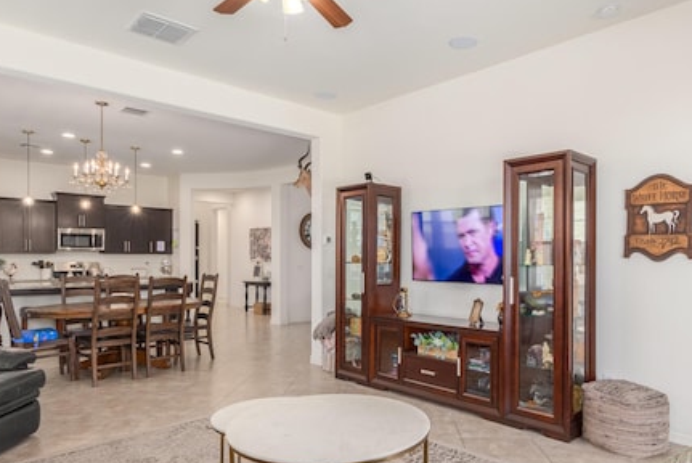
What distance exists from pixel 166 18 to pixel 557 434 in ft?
13.0

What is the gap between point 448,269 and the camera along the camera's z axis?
181 inches

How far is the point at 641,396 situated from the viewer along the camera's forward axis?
10.3ft

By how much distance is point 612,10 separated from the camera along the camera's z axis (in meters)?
3.37

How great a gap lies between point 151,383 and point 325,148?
3.08 m

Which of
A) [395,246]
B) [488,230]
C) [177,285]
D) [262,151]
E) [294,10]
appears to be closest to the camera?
[294,10]

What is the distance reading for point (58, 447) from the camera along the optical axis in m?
3.49

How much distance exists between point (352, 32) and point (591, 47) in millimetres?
1803

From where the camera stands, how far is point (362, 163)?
18.9ft

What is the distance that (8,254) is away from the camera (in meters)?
8.77

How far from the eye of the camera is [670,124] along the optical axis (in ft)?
10.9

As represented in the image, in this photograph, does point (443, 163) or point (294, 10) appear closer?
point (294, 10)

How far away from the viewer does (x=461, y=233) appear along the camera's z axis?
4.50 meters

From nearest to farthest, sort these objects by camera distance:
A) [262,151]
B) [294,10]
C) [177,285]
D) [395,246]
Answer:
[294,10] → [395,246] → [177,285] → [262,151]

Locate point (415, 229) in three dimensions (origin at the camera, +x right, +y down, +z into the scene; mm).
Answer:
(689, -21, 4963)

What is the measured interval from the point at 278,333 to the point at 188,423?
4270 mm

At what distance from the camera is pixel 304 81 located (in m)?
4.88

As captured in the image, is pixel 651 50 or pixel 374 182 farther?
pixel 374 182

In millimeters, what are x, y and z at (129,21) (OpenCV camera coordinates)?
(-1520, -1481, 3804)

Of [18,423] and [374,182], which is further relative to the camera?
[374,182]

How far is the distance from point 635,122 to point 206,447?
371 centimetres

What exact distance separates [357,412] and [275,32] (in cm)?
278

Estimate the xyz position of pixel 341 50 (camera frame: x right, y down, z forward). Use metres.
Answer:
(-0.03, -1.44, 4.15)
